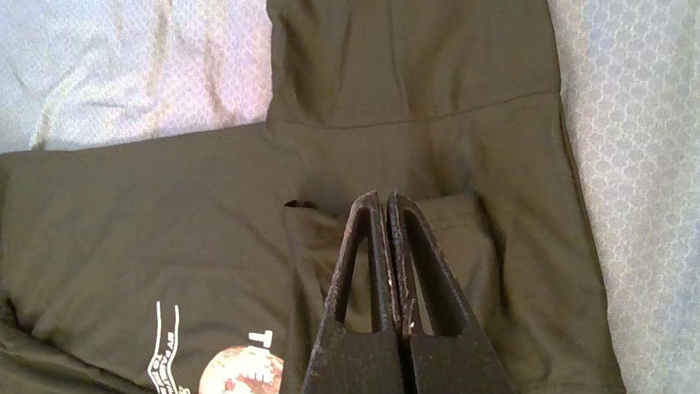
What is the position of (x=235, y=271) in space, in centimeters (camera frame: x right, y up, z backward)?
(-9.2, -6.0, -32.6)

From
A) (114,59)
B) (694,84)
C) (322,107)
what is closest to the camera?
(694,84)

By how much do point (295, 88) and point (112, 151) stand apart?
0.212m

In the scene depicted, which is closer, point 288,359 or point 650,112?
point 650,112

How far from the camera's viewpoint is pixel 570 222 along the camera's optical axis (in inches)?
8.81

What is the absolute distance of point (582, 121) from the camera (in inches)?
8.85

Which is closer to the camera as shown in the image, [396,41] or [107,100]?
[396,41]

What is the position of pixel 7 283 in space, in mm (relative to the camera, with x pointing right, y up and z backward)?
(-417, -105, -488)

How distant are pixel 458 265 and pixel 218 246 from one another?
194 millimetres

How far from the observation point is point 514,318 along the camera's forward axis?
231 millimetres

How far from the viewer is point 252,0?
1.068 ft

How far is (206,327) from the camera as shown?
0.343 m

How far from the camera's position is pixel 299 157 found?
0.296 metres

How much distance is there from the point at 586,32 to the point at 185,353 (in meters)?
0.380

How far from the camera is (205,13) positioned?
0.345 meters

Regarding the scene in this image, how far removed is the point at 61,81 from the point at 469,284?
0.455m

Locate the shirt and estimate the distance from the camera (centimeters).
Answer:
[129,221], 36.6 centimeters

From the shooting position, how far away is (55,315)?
43.8 cm
